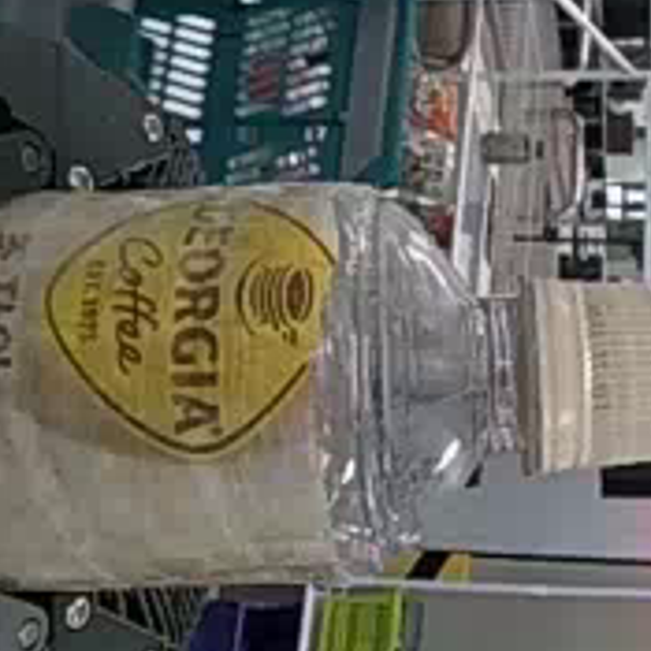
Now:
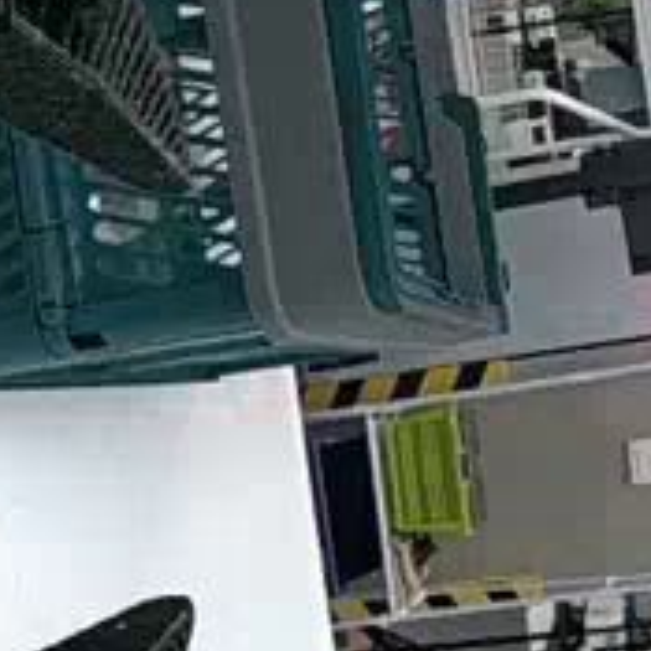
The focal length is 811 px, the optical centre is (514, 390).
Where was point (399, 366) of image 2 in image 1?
hidden
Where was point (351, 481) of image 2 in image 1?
out of view
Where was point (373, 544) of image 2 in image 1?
out of view
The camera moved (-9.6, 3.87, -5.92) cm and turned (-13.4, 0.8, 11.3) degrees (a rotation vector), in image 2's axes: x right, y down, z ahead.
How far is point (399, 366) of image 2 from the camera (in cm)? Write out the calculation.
Match in image 1: hidden, so can't triangulate
Estimated depth ≈ 252.0 cm
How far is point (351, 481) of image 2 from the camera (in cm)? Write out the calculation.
Match in image 1: out of view, so can't triangulate
Estimated depth ≈ 218.0 cm
